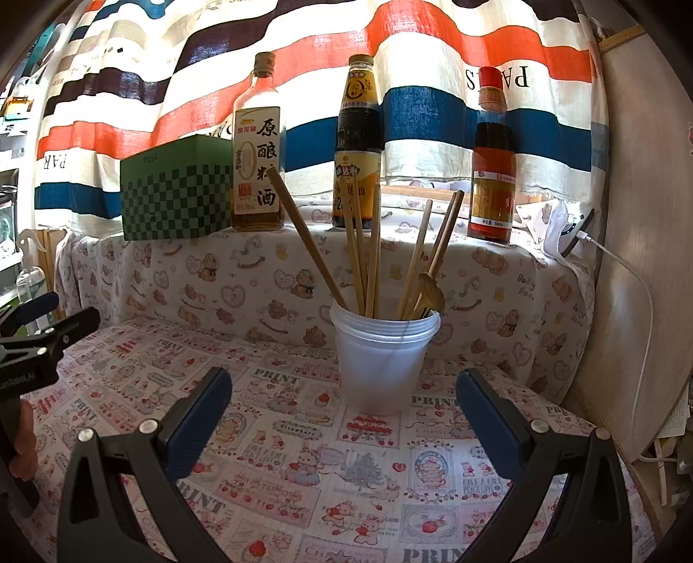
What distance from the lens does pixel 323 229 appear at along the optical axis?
1.057 feet

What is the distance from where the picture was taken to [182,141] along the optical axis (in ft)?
0.79

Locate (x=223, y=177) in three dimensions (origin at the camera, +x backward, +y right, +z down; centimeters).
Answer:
(-31.0, -16.5, -15.6)

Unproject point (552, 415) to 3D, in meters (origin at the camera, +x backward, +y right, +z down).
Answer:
(-0.209, 0.237, 0.141)

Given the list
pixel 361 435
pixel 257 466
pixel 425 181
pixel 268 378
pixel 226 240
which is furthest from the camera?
pixel 226 240

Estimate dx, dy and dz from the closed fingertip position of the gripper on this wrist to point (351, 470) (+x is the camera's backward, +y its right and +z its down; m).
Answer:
(-0.040, 0.004, 0.100)

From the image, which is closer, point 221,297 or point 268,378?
point 268,378

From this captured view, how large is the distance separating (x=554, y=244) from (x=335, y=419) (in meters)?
0.33

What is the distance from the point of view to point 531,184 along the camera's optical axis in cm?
25.3

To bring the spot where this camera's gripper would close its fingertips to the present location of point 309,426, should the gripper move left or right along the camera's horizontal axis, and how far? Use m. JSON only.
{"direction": "left", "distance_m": 0.032}

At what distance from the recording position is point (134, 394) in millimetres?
206

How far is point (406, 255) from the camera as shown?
281mm

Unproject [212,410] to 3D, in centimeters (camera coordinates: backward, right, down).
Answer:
(-8.2, -4.9, 4.4)

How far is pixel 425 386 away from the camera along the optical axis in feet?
0.89

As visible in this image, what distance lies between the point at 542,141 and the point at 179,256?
507mm

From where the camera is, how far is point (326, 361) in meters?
0.31

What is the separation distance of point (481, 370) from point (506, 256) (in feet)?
0.48

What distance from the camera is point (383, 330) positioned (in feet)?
0.63

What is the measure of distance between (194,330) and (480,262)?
1.321ft

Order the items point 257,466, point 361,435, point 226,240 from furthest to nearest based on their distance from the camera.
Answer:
1. point 226,240
2. point 361,435
3. point 257,466

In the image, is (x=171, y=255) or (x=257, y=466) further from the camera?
(x=171, y=255)

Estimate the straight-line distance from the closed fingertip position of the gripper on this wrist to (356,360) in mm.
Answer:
86

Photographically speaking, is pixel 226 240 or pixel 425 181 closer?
pixel 425 181

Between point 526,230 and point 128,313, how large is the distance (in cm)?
71.2

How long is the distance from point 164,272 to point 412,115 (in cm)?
38.2

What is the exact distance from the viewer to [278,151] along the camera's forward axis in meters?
0.28

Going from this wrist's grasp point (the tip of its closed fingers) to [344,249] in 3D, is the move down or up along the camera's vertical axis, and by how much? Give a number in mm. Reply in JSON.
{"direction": "up", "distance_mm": 84}
